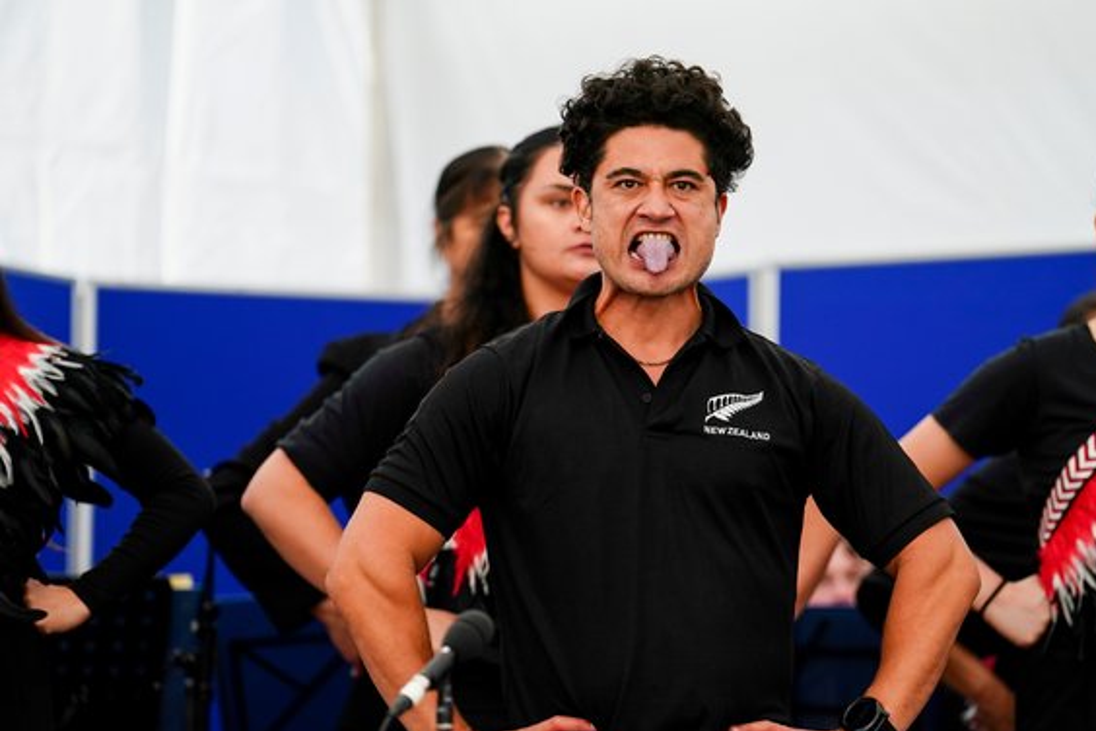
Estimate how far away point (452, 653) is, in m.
5.387
